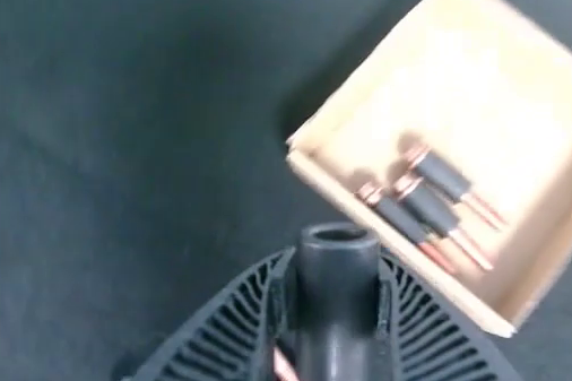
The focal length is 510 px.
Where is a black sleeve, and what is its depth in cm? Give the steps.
Position in the image: (334, 318)
Endpoints: (297, 309), (378, 309)
Size in the image = 378 - 297 = 81 px
Real size ~ 1.9 cm
Distance from the camera = focal length * real size / size in the image = 510 * 1.9 / 81 = 12.0 cm
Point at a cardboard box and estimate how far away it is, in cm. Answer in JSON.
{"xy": [535, 109], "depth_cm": 34.1}
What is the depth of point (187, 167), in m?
0.332
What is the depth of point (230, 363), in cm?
9.3
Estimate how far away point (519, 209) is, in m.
0.326
